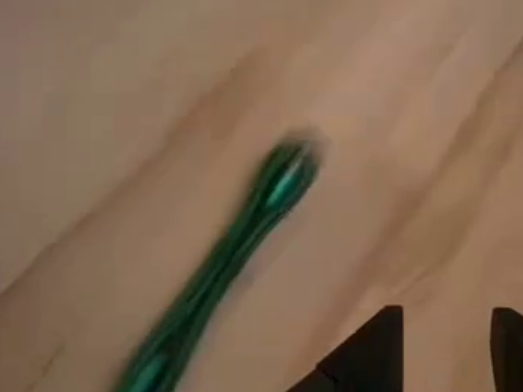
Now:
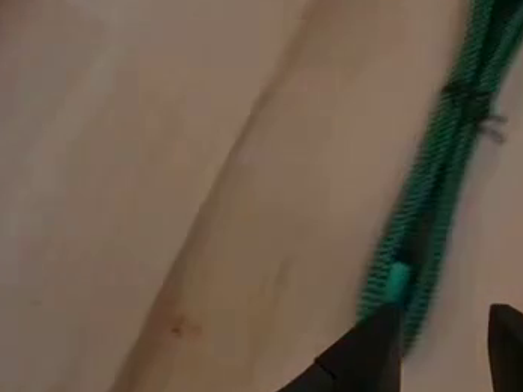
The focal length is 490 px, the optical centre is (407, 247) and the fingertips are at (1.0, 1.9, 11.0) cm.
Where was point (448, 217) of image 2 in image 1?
[201, 329]
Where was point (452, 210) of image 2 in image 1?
[205, 324]
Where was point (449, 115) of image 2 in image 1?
[218, 259]
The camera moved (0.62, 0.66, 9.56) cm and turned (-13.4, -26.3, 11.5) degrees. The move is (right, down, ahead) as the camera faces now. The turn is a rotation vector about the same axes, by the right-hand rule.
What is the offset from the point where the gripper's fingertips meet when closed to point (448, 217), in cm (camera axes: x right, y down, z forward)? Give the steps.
Same point in image 1: (201, 329)
Lens distortion: small
With the camera's turn undone = (201, 329) rotated by (13.4, 26.3, -11.5) degrees = (445, 225)
Disparity in y = 225 - 217 = 8 px, too small to triangulate
Estimated depth ≈ 15.9 cm
Right of the camera = (x - centre x) · depth / focal length = (448 - 407) · 15.9 / 490 = 1.3 cm
Down from the camera = (y - centre y) · depth / focal length = (217 - 247) · 15.9 / 490 = -1.0 cm
From the fingertips = (right, down, depth) - fingertips = (1.3, -1.0, 15.9) - (1.0, 1.9, 11.0) = (0.3, -2.9, 4.9) cm
Is that point where the fingertips would close? no
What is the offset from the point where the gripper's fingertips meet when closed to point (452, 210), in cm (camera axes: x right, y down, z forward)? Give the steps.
Same point in image 1: (205, 324)
Lens distortion: too large to triangulate
Estimated depth ≈ 16.0 cm
Right of the camera = (x - centre x) · depth / focal length = (452 - 407) · 16.0 / 490 = 1.5 cm
Down from the camera = (y - centre y) · depth / focal length = (210 - 247) · 16.0 / 490 = -1.2 cm
From the fingertips = (right, down, depth) - fingertips = (1.5, -1.2, 16.0) - (1.0, 1.9, 11.0) = (0.5, -3.1, 5.0) cm
Is that point where the fingertips would close? no
